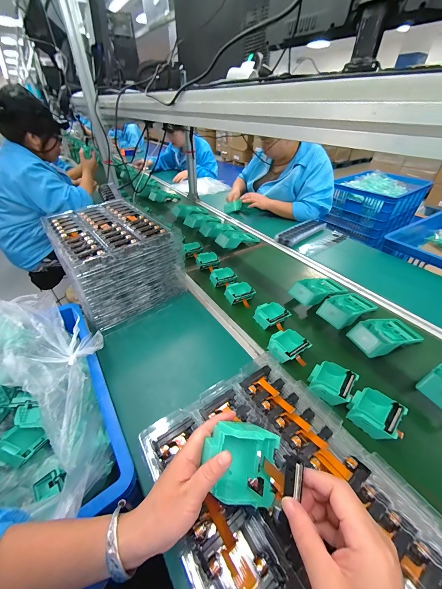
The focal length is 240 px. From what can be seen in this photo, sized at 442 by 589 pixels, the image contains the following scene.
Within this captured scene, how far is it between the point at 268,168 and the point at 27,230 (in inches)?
52.99

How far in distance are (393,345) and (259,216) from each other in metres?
0.983

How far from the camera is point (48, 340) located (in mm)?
490

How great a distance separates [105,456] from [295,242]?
936 millimetres

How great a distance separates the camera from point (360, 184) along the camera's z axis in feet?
6.038

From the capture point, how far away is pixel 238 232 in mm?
1087

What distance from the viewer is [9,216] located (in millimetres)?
1167

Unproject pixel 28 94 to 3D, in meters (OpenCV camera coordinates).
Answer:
(-0.906, -0.939, 1.109)

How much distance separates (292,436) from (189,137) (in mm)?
1466

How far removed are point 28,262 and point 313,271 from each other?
4.753 ft

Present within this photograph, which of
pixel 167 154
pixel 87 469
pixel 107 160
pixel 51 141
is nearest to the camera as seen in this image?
pixel 87 469

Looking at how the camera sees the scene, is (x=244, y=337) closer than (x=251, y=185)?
Yes

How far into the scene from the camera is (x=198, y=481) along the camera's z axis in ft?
0.798

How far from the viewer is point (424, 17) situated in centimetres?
31.9

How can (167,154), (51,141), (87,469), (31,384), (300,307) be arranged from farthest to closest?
(167,154) > (51,141) > (300,307) > (31,384) > (87,469)

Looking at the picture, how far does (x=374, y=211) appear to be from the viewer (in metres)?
1.639

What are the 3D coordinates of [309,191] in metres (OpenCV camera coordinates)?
(0.449, -0.526, 1.200)

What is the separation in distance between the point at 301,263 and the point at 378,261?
384 millimetres

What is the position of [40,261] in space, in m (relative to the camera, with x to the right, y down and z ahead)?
(-1.000, -0.183, 1.305)

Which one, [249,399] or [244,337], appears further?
[244,337]

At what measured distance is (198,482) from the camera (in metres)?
0.242

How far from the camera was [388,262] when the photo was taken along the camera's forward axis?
1.008m

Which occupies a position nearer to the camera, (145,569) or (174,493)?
(174,493)
